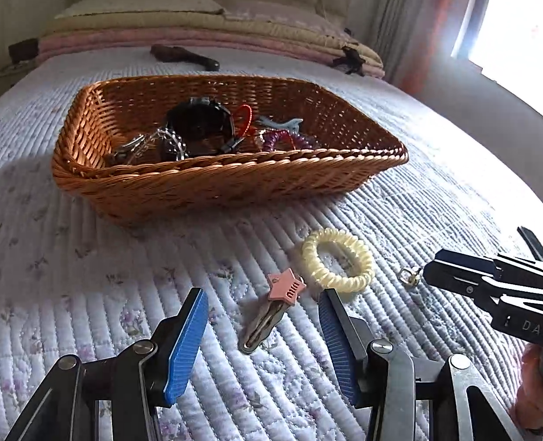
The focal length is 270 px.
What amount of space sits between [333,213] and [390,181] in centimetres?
13.0

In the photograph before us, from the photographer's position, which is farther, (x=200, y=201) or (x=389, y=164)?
(x=389, y=164)

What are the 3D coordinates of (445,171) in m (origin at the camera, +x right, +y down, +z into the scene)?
(0.324, -0.092, 0.426)

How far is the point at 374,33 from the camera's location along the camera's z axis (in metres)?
1.82

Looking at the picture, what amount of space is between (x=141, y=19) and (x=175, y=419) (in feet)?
3.78

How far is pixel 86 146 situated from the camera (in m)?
0.15

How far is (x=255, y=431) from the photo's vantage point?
0.10m

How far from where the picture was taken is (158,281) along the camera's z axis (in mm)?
148

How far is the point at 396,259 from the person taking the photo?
21.1 cm

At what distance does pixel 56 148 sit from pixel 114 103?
13.4 cm

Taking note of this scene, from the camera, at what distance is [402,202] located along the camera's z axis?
287mm

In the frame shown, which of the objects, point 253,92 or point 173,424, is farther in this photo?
point 253,92

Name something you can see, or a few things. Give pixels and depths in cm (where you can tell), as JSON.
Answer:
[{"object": "dark brown brush", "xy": [186, 55], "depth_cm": 60.8}, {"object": "pink star hair clip", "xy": [272, 309], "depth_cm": 14.9}, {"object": "bright window", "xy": [535, 46]}, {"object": "cream coil hair tie", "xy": [335, 259]}, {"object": "small gold ring", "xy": [410, 274]}, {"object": "wicker basket", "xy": [228, 182]}]

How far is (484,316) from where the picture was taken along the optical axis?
181mm

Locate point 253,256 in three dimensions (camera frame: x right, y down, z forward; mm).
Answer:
(-12, 24, 179)

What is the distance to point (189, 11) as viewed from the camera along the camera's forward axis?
80.7cm

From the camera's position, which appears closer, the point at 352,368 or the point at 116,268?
the point at 352,368

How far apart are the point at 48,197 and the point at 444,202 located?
451 mm
